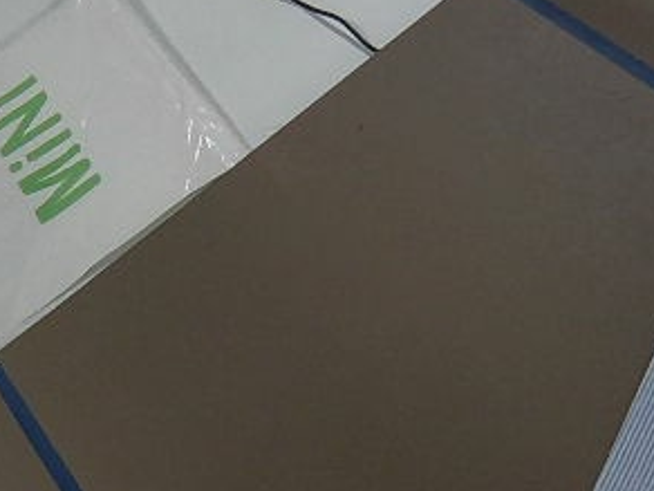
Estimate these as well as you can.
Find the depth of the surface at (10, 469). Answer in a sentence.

It's roughly 57.8cm from the lens.

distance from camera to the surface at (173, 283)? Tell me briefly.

62.0cm from the camera.

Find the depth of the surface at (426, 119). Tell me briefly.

Roughly 63.7cm from the viewpoint.

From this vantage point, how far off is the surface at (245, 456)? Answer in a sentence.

It's 54.8cm away.

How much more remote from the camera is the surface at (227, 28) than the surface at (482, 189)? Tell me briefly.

Roughly 27.4cm.

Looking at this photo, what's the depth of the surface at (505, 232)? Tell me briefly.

Somewhere near 58.3cm.

